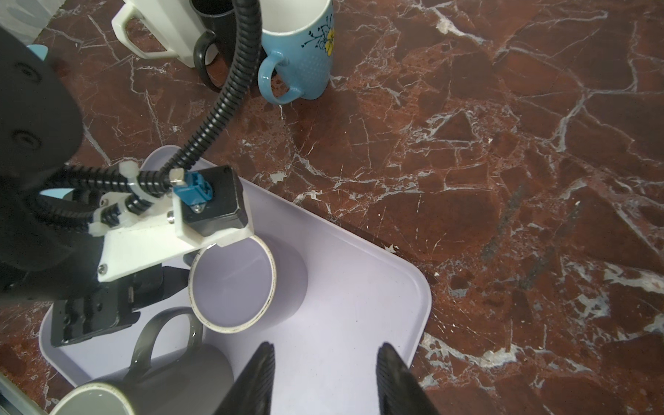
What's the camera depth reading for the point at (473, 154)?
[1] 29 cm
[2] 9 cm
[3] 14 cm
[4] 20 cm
[1]
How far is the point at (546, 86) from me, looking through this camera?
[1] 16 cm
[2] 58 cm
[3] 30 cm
[3]
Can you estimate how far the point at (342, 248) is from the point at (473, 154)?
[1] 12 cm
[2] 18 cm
[2]
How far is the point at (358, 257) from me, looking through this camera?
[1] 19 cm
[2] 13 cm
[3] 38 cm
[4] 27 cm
[4]
